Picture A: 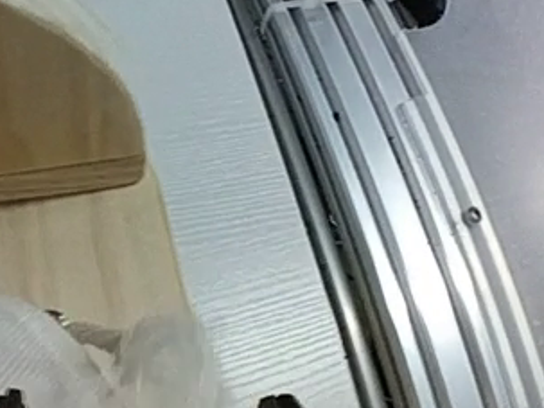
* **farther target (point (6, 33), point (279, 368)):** Point (279, 368).
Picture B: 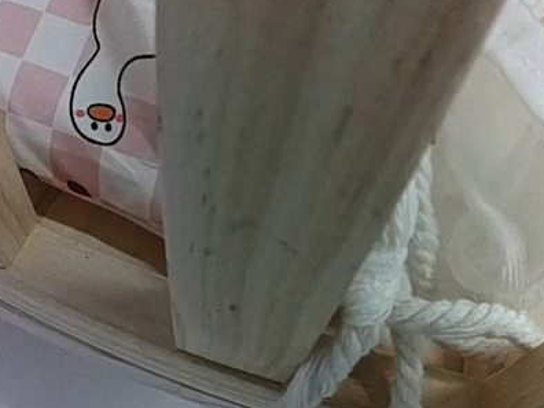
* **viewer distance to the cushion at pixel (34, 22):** 4.7 inches.
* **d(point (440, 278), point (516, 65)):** 1.7 inches.
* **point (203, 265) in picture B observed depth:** 2.5 inches.
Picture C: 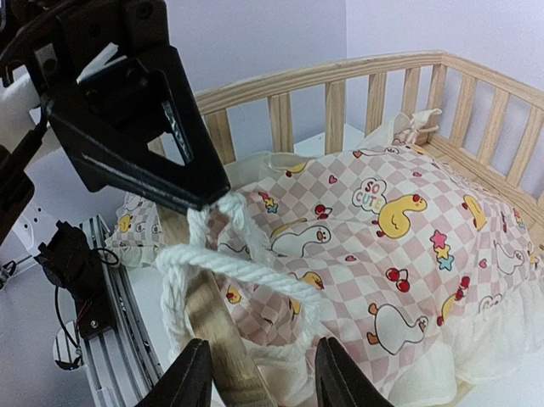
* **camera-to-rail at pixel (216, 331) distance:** 4.0 inches.
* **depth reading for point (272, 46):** 24.2 inches.
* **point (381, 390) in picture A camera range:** 12.8 inches.
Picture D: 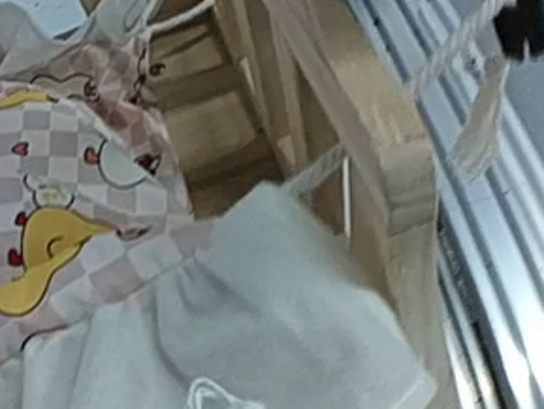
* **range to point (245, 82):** 17.0 inches.
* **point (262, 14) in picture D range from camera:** 10.9 inches.
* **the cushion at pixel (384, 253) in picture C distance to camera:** 9.3 inches.
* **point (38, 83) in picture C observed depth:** 3.6 inches.
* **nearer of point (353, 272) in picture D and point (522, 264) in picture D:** Point (353, 272) in picture D.
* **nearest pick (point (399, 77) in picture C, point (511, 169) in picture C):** Point (511, 169) in picture C.
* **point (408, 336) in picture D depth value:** 8.1 inches.
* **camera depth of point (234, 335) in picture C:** 4.0 inches.
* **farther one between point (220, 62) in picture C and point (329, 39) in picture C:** Point (329, 39) in picture C.
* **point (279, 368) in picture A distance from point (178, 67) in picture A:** 7.4 inches.
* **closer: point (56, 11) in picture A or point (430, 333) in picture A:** Point (56, 11) in picture A.
